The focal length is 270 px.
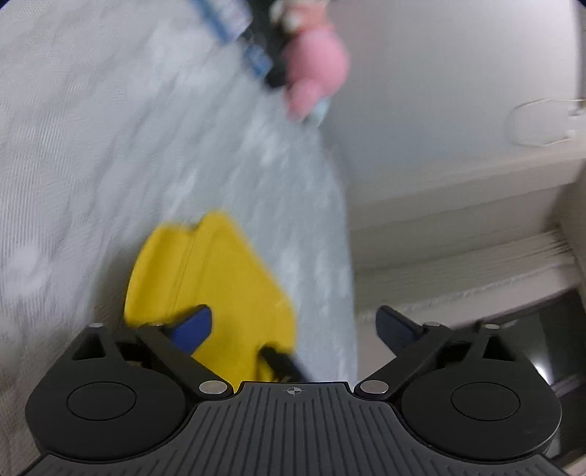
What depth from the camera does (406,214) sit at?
1.576 metres

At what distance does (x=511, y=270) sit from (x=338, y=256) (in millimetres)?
1552

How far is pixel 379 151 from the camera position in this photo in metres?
1.298

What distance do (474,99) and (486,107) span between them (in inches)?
3.53

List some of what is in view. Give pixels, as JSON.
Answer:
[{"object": "tray", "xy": [227, 278]}]

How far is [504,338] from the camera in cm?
7.1

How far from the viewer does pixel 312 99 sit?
2.508 feet

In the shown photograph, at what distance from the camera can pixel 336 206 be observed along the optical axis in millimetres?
1176

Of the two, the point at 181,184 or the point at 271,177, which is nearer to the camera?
the point at 181,184

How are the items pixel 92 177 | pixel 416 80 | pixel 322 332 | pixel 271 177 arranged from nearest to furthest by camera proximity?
1. pixel 92 177
2. pixel 271 177
3. pixel 322 332
4. pixel 416 80

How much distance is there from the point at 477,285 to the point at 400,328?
6.531 ft

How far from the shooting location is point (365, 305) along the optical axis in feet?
6.162

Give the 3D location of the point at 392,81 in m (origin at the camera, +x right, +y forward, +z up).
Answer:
(0.437, 1.013, 0.714)

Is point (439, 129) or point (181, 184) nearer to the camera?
point (181, 184)

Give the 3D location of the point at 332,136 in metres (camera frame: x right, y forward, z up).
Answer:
(0.185, 1.249, 0.507)

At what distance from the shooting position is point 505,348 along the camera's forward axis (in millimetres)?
68

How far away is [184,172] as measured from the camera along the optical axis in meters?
0.273

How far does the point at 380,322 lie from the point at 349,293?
37.02 inches
